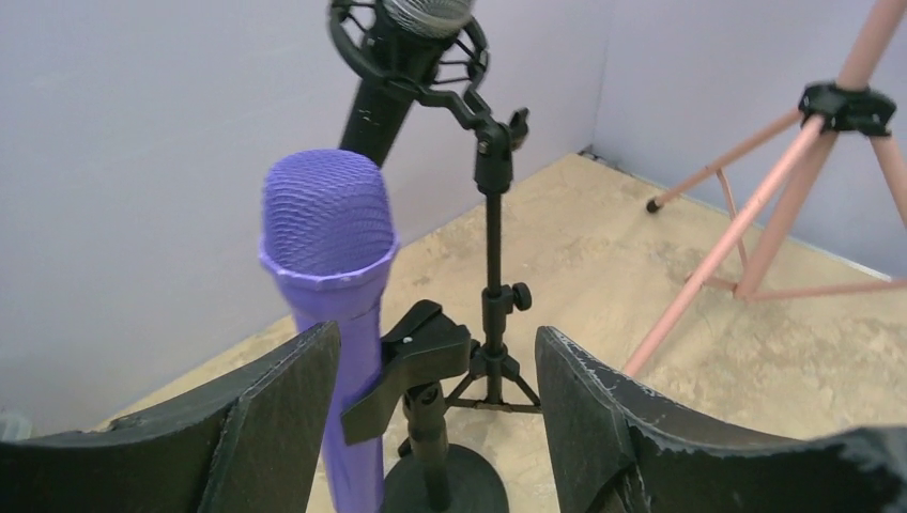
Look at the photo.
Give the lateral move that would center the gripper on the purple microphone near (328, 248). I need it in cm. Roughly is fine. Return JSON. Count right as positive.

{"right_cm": -4}

